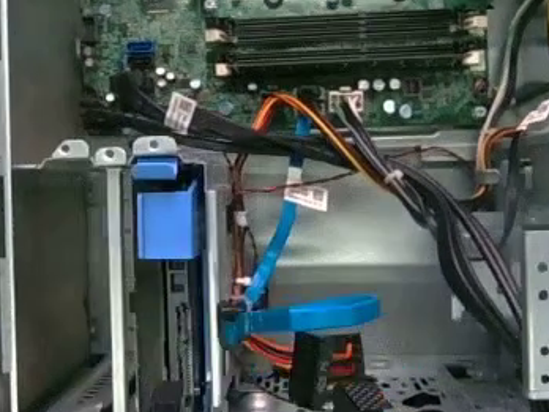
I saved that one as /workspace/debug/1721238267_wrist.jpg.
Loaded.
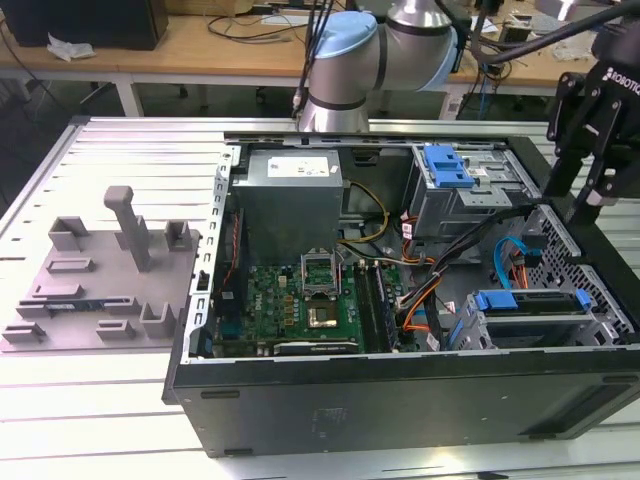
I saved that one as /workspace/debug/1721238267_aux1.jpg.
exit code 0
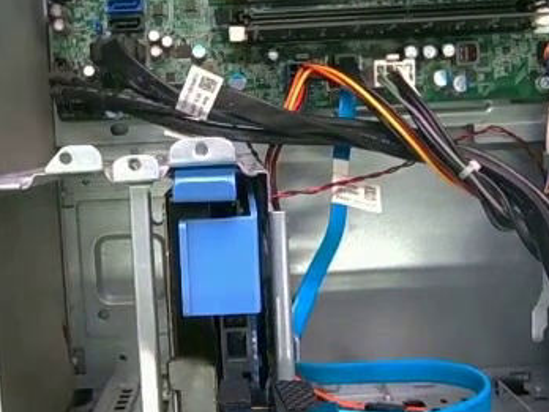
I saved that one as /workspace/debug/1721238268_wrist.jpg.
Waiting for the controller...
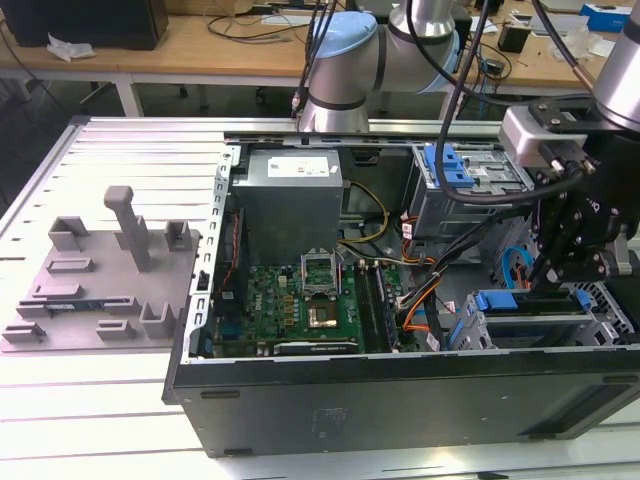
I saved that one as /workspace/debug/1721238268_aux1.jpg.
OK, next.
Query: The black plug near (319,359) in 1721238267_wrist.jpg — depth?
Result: around 215 millimetres
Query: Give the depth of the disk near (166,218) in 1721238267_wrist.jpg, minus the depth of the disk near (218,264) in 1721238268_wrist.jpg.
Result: 75 millimetres
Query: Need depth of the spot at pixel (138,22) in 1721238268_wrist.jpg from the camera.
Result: around 290 millimetres
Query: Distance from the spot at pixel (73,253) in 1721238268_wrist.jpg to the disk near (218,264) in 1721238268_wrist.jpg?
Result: around 175 millimetres
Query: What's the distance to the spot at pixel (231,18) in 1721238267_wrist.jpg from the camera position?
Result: around 369 millimetres
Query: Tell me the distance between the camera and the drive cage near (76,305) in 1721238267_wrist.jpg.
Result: around 372 millimetres
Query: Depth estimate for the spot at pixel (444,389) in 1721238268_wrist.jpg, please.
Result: around 340 millimetres
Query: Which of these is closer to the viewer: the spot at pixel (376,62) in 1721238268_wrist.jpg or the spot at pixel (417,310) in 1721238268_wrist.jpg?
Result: the spot at pixel (376,62) in 1721238268_wrist.jpg
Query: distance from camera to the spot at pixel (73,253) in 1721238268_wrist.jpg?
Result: around 319 millimetres
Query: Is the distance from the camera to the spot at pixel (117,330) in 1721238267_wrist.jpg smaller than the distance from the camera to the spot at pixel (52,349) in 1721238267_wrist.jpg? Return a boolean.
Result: true
